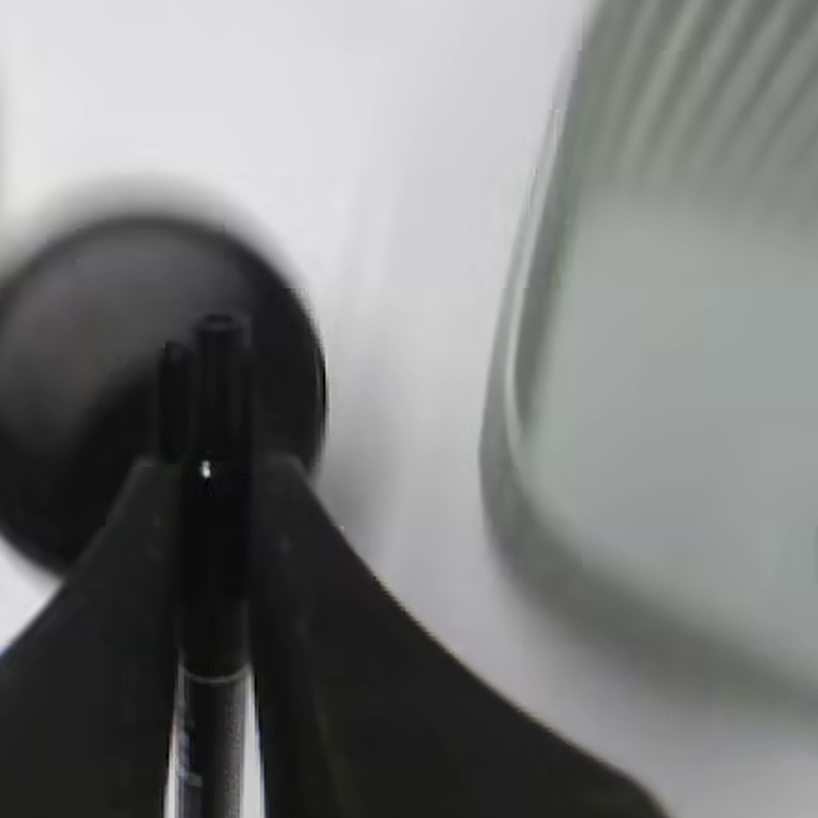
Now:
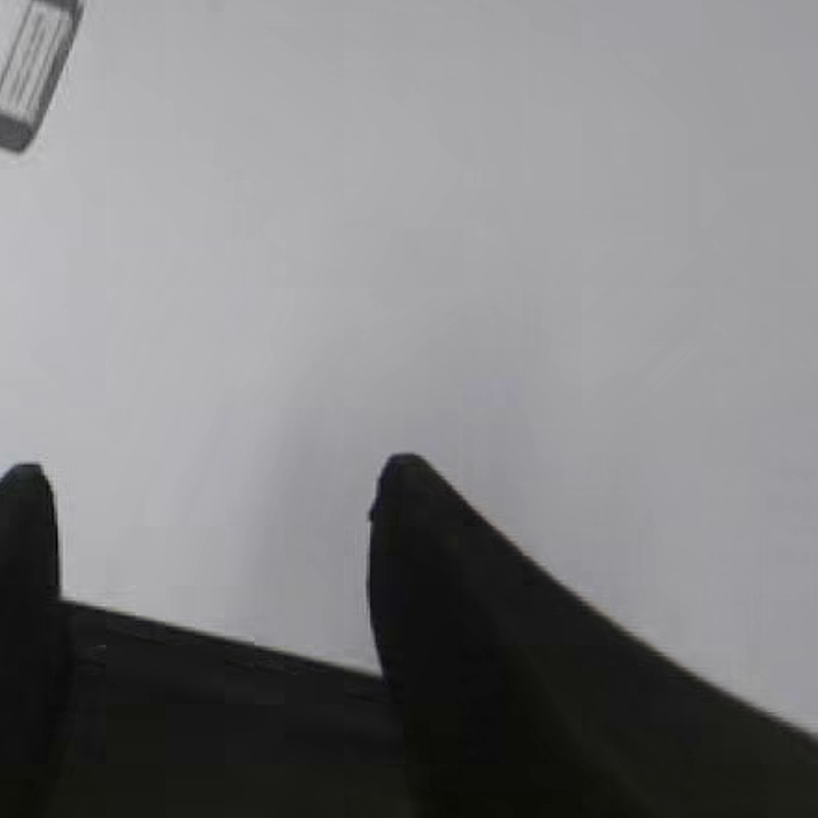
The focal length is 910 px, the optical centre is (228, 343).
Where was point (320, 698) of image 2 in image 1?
out of view
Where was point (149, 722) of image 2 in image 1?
out of view
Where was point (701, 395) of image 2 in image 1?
out of view
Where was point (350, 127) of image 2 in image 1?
out of view
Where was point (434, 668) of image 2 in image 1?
on the gripper
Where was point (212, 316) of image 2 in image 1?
out of view
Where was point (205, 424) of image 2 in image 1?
out of view
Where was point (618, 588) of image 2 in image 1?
out of view
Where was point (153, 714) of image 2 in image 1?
out of view
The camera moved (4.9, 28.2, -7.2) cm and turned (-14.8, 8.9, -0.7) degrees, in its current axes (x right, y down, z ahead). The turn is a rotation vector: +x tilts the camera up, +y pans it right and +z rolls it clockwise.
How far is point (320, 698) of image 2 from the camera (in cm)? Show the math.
Match in image 1: out of view, so can't triangulate
Depth ~ 30.9 cm
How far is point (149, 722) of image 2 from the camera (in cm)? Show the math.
Match in image 1: out of view, so can't triangulate
Depth ~ 30.2 cm
